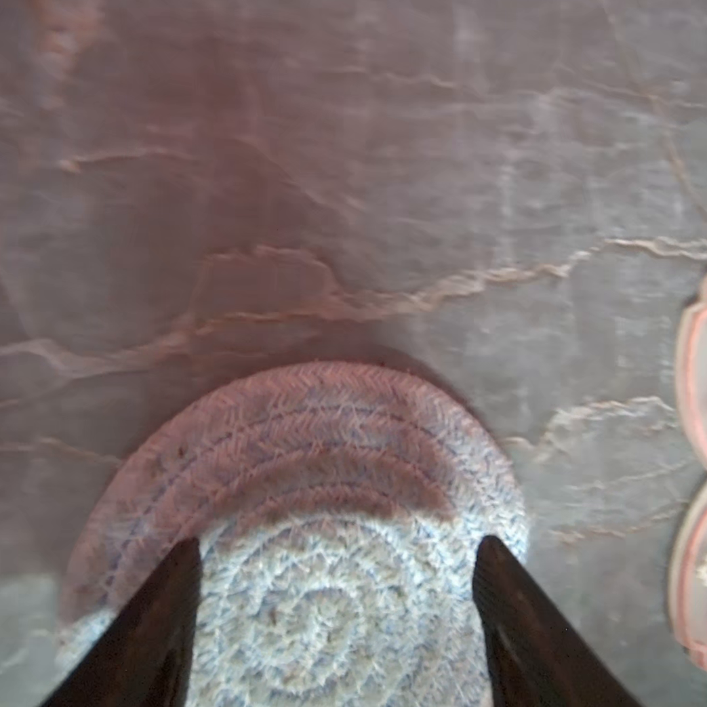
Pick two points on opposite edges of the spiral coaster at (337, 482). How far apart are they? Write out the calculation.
Real size ≈ 10.1 cm
Edge pixels: (82, 534), (526, 539)
Apparent size = sqrt((526 - 82)^2 + (539 - 534)^2) = 444 px
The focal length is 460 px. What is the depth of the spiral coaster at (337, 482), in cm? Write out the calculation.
Distance = focal length * real size / apparent size = 460 * 10.1 / 444 = 10.5 cm
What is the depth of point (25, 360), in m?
0.093
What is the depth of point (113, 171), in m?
0.093
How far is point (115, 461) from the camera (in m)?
0.098
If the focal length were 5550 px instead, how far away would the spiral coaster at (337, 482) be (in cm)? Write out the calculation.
Distance = focal length * real size / apparent size = 5550 * 10.1 / 444 = 126.2 cm
